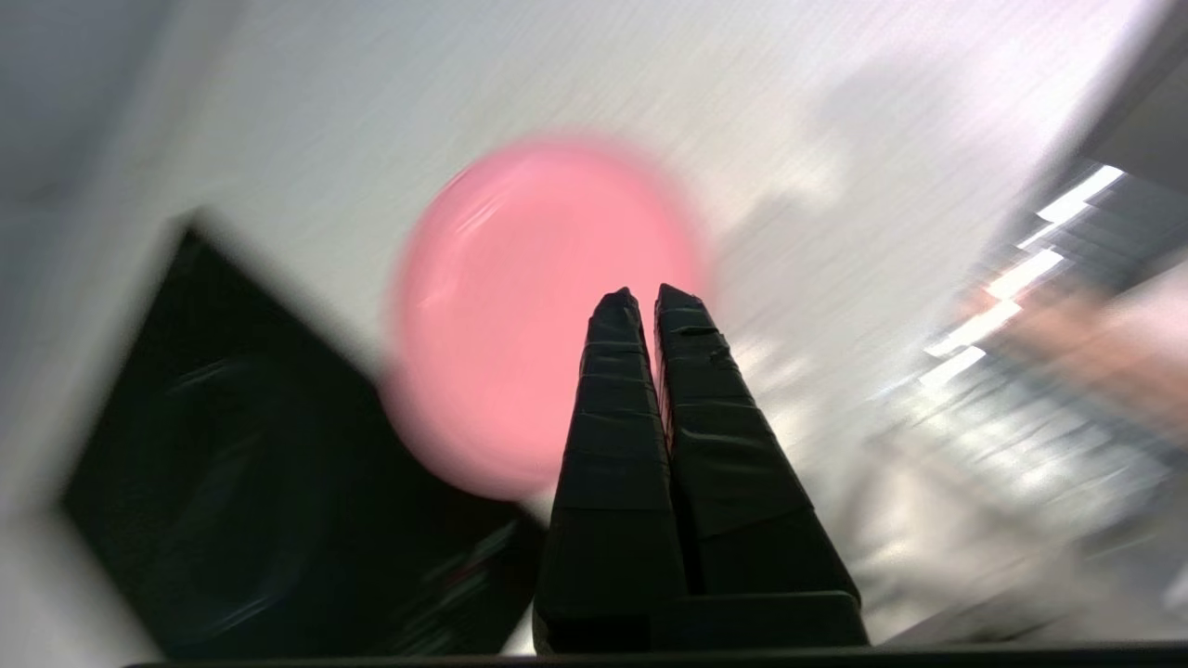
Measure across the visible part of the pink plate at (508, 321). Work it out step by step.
Actual size ≈ 22.1 cm
Endpoints: (410, 448), (637, 157)
Size in the image = √((637 - 410)² + (448 - 157)²) = 369 px
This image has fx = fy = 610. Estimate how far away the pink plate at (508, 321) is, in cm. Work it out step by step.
Depth = focal length · actual size / size in the image = 610 · 22.1 / 369 = 36.5 cm
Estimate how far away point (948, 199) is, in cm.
28.1
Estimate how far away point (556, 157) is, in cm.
35.3
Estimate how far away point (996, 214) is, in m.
0.273
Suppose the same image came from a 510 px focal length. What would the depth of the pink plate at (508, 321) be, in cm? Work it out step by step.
Depth = focal length · actual size / size in the image = 510 · 22.1 / 369 = 30.5 cm
